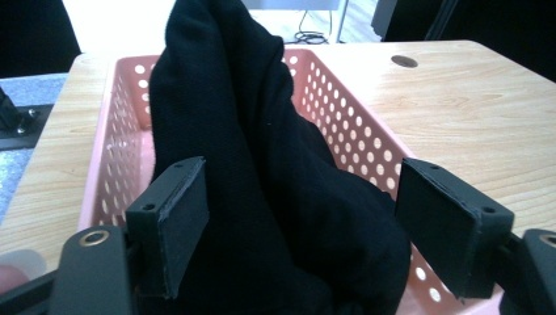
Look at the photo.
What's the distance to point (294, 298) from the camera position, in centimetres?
12.5

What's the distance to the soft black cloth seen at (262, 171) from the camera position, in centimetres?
13.0

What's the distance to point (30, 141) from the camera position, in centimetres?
118.1

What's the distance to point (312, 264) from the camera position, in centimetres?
14.8

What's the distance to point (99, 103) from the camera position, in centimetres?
34.9

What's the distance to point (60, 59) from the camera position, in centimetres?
115.4

